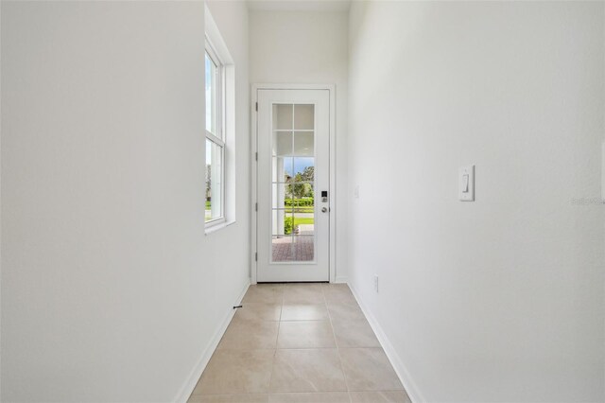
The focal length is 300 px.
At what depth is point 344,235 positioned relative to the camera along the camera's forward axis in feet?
10.9

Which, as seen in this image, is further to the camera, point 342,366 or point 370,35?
point 370,35

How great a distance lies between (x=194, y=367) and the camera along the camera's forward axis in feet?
5.18

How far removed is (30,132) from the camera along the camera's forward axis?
2.15 feet

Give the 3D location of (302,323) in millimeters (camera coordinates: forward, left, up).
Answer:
(2307, 4, -939)

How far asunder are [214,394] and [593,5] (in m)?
1.93

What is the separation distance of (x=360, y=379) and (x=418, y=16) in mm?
1861

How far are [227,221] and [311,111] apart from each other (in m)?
1.59

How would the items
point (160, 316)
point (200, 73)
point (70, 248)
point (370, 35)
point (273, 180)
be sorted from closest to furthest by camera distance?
1. point (70, 248)
2. point (160, 316)
3. point (200, 73)
4. point (370, 35)
5. point (273, 180)

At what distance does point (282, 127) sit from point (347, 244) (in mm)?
1489

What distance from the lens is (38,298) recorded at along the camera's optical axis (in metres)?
0.68

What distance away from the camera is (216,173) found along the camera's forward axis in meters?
2.49

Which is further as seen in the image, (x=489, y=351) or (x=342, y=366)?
(x=342, y=366)

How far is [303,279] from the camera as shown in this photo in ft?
10.9

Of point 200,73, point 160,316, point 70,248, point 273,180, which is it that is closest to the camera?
point 70,248

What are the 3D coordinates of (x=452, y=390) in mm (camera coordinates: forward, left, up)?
(1093, -549, -690)

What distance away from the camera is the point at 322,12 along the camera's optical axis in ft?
10.8

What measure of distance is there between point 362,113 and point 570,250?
7.12ft

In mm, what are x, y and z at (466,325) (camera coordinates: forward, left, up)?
(1001, -550, -417)

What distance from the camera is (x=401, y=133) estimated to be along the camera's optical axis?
65.4 inches

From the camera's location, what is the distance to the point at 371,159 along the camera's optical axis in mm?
2330

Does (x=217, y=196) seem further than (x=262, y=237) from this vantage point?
No

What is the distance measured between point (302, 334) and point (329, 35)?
9.95 feet
